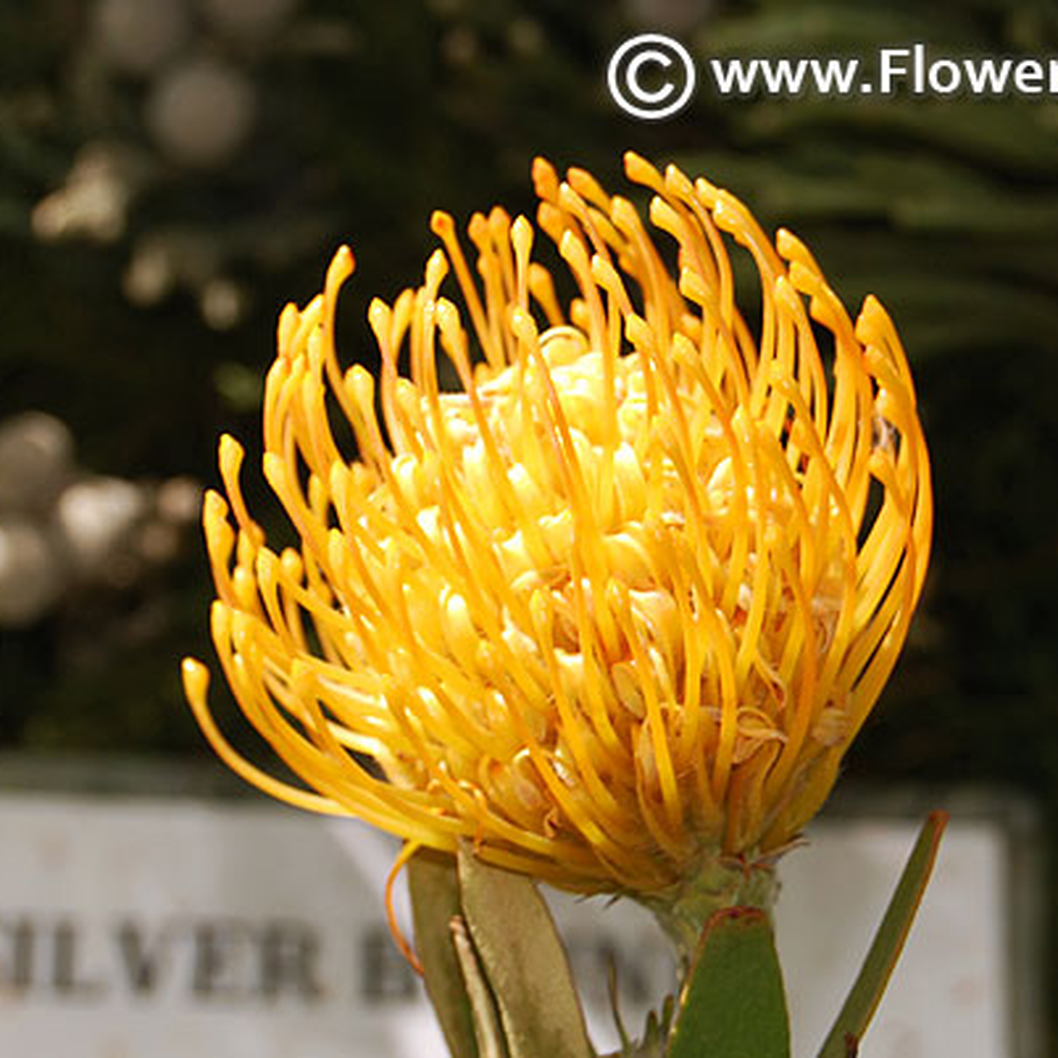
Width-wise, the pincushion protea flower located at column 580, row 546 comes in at 90 mm.
